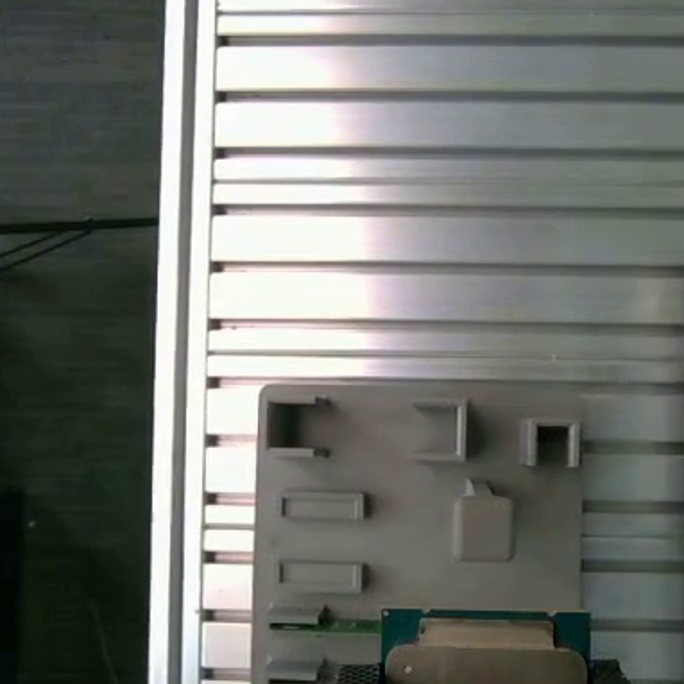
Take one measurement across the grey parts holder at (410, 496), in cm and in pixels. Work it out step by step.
True size ≈ 21.5 cm
Edge pixels: (256, 538), (579, 538)
Apparent size = 579 − 256 = 323 px
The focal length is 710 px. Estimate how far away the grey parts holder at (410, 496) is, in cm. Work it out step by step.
Depth = focal length × true size / apparent size = 710 × 21.5 / 323 = 47.3 cm
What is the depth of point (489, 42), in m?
0.49
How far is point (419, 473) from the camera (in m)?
0.47
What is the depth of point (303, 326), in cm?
48.9
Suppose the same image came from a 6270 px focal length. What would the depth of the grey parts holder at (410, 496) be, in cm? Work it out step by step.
Depth = focal length × true size / apparent size = 6270 × 21.5 / 323 = 417.4 cm
